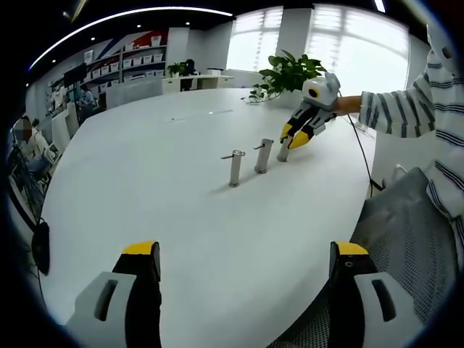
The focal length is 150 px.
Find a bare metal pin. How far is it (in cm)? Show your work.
Position in the image: (283, 155)
Edge pixels: (281, 161), (288, 135)
Size in the image = √((288 − 281)² + (161 − 135)²) = 27 px
Actual size ≈ 6.1 cm
Depth = focal length × actual size ÷ size in the image = 150 × 6.1 ÷ 27 = 33.9 cm
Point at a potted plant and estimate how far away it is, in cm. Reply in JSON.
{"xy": [291, 72], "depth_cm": 63.4}
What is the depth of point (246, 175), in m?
0.287
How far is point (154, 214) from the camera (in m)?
0.193
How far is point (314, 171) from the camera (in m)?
0.331
